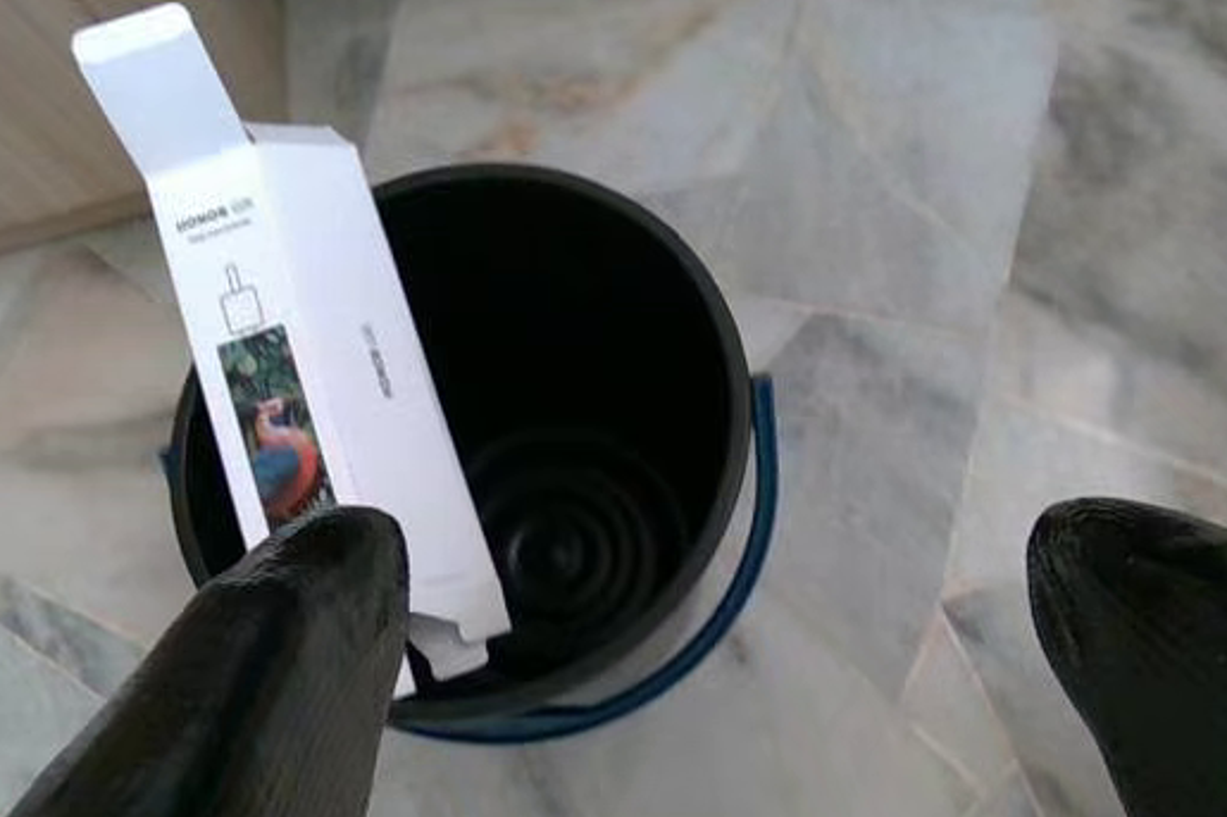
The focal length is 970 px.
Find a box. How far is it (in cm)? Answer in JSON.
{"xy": [294, 301], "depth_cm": 48.3}
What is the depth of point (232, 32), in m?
0.819
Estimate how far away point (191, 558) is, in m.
0.478
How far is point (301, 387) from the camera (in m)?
0.473
